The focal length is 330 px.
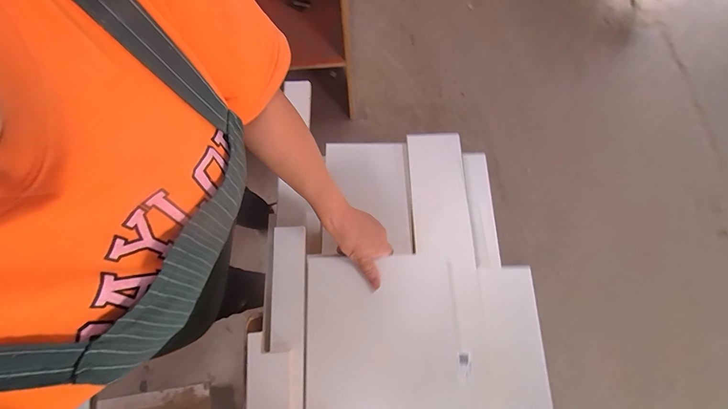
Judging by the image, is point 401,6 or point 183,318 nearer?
point 183,318

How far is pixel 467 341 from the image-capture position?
519mm

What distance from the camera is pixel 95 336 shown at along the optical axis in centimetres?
22.2

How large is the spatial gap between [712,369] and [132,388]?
1.910 metres

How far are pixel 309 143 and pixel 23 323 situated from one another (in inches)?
12.46

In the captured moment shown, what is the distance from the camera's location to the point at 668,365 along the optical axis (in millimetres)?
1088

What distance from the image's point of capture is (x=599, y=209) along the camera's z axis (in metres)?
1.187

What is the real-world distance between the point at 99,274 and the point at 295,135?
0.855ft

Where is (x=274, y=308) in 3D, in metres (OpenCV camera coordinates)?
(-0.134, 0.156, 0.490)

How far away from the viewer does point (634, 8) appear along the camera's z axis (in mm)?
1590

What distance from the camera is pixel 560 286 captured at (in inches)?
46.65

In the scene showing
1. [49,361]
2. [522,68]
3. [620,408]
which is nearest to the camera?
[49,361]

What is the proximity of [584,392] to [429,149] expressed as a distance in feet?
3.595

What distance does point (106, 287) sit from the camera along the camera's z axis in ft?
0.728

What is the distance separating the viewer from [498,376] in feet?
1.664

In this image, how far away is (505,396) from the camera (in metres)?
0.500

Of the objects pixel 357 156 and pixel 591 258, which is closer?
pixel 357 156

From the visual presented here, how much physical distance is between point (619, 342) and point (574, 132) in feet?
2.593

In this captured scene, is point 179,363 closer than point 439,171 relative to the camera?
No

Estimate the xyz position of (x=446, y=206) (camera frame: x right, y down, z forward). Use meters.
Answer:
(0.145, 0.004, 0.571)

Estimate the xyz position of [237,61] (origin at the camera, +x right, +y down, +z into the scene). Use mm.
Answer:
(-119, -134, 306)

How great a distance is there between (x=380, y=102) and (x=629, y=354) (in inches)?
51.62

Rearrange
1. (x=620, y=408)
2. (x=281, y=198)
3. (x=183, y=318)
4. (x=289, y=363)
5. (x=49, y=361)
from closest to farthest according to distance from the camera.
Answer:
(x=49, y=361)
(x=183, y=318)
(x=289, y=363)
(x=281, y=198)
(x=620, y=408)
